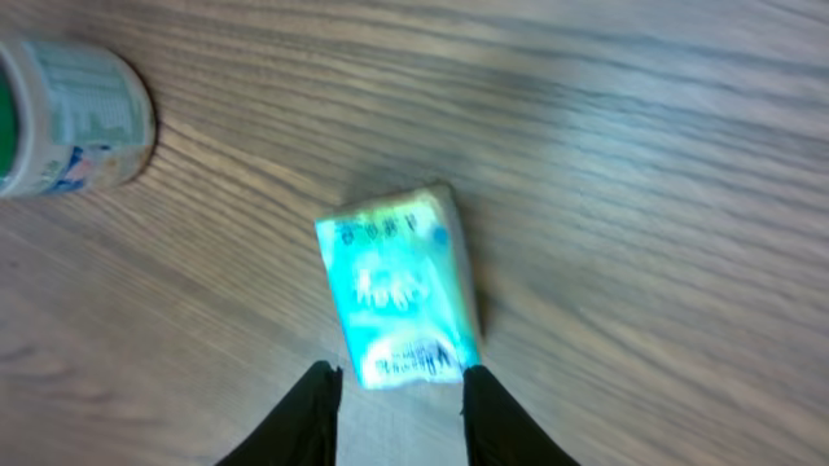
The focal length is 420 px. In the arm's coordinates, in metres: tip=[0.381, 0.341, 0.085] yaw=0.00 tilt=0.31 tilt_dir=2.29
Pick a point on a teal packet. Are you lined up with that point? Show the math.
Teal packet: at (393, 247)
Going straight down, the gripper lands at: (445, 296)
Error right in the picture: about -0.019 m
Error up in the picture: about 0.017 m
Picture right, in the arm's axes = (cos(yaw), sin(yaw)) = (cos(0.00), sin(0.00)) = (1.000, 0.000)
Picture up, in the arm's axes = (-sin(yaw), cos(yaw)) = (0.000, 1.000)
Move = error right * picture right + error up * picture up = -0.019 * (1.000, 0.000) + 0.017 * (0.000, 1.000) = (-0.019, 0.017) m
Target = tip + move = (0.381, 0.341) + (-0.019, 0.017) = (0.362, 0.358) m
Distance to move = sqrt((-0.019)^2 + 0.017^2) = 0.025 m
Lined up (within 0.02 m)? 0.025 >= 0.02, so no
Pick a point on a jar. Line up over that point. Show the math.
Jar: at (75, 108)
Going straight down, the gripper lands at: (445, 296)
Error right in the picture: about -0.141 m
Error up in the picture: about 0.067 m
Picture right, in the arm's axes = (cos(yaw), sin(yaw)) = (cos(0.00), sin(0.00)) = (1.000, 0.000)
Picture up, in the arm's axes = (-sin(yaw), cos(yaw)) = (0.000, 1.000)
Move = error right * picture right + error up * picture up = -0.141 * (1.000, 0.000) + 0.067 * (0.000, 1.000) = (-0.141, 0.067) m
Target = tip + move = (0.381, 0.341) + (-0.141, 0.067) = (0.240, 0.408) m
Distance to move = sqrt((-0.141)^2 + 0.067^2) = 0.156 m
Lined up before moving (within 0.02 m)? 0.156 >= 0.02, so no
